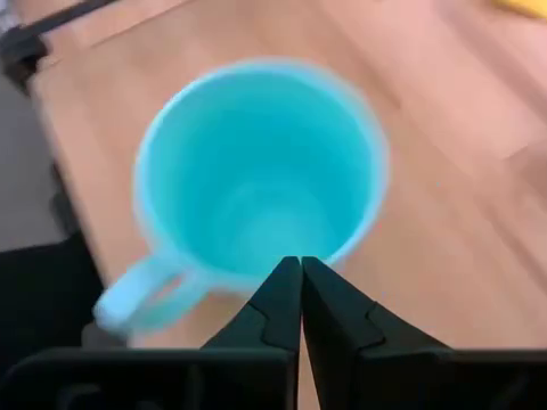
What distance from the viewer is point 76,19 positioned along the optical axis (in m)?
0.475

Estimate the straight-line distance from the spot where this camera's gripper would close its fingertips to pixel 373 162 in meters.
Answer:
0.048

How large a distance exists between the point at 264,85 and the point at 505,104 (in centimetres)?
36.2

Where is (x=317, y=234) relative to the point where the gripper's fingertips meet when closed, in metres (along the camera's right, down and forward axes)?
(0.014, -0.004, 0.091)

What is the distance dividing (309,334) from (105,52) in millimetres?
255

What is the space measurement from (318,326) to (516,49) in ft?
1.559

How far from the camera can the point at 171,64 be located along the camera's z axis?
0.258 meters

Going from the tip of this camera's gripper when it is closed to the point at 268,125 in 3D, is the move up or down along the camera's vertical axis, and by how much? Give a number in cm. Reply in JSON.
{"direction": "up", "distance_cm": 5.5}

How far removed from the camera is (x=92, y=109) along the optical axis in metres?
0.247

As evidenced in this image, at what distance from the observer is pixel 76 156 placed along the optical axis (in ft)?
0.772

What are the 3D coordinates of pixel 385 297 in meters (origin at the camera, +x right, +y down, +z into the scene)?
(0.102, 0.085, 0.338)

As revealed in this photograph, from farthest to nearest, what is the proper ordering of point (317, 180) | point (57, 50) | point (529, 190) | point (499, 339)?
point (57, 50), point (529, 190), point (499, 339), point (317, 180)

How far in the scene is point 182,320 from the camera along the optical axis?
0.201 m

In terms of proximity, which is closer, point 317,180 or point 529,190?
point 317,180

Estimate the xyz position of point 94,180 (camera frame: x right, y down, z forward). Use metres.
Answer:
(-0.112, -0.015, 0.230)

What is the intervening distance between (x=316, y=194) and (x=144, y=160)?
0.311ft

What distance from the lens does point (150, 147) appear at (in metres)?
0.133

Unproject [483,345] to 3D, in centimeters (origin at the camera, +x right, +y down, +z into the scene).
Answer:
(18.3, 12.3, 32.1)

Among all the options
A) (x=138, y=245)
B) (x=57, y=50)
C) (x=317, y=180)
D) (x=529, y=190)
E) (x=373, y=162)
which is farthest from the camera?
(x=57, y=50)

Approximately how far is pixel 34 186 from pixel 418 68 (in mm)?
1400

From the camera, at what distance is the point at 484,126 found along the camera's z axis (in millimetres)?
390

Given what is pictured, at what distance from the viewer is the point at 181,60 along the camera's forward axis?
0.258 metres

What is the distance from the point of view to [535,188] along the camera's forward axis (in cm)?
36.5

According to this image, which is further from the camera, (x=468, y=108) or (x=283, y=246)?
(x=468, y=108)

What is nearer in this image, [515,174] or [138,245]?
[138,245]

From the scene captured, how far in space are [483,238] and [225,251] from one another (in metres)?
0.272

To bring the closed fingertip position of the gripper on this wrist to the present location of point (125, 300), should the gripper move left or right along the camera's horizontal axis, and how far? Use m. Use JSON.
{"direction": "left", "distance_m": 0.060}
